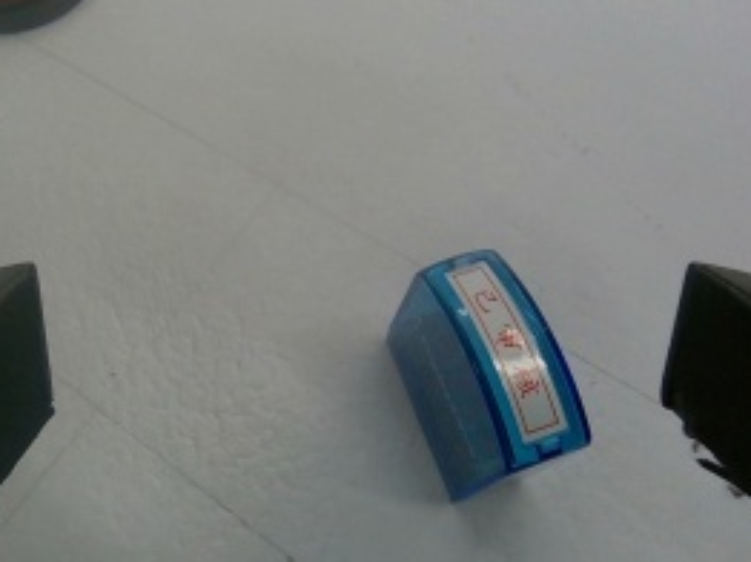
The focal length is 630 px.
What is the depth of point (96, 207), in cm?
21.3
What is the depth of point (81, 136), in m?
0.227
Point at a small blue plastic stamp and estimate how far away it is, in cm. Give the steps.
Position in the image: (488, 385)
Opposite edges: (441, 265), (524, 470)
Size in pixels = sqrt((524 - 441)^2 + (470 - 265)^2) = 221 px
Actual size: about 4.5 cm
Depth = focal length * actual size / size in pixels = 630 * 4.5 / 221 = 12.8 cm
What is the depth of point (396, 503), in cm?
16.9
